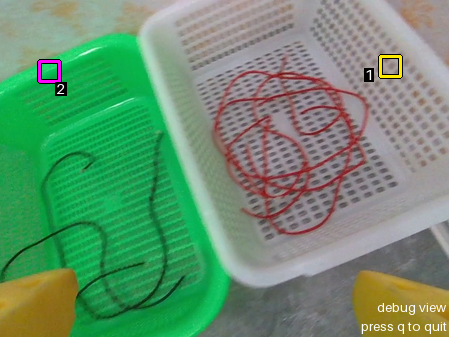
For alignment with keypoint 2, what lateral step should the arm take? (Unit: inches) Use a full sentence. The side-to-side move that centers the gripper on keypoint 2 is 8.7 in to the left.
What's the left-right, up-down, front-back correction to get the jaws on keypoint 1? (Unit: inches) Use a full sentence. The three-part move needed to put the fingertips on keypoint 1 is 7.6 in to the right, 1.7 in up and 10.6 in forward.
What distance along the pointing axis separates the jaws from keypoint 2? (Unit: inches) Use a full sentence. Along where the gripper points, the separation between its tips and keypoint 2 is 13.2 in.
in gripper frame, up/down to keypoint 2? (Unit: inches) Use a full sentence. In the end effector frame, the vertical misalignment between the approach axis and keypoint 2 is 1.2 in up.
